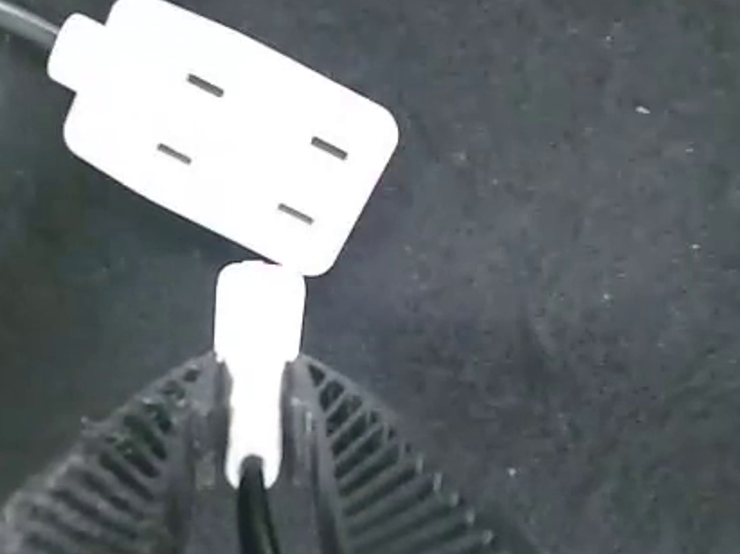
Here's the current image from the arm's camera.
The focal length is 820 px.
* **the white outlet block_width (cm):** 3.0
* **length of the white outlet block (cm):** 5.8
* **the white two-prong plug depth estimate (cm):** 13.3
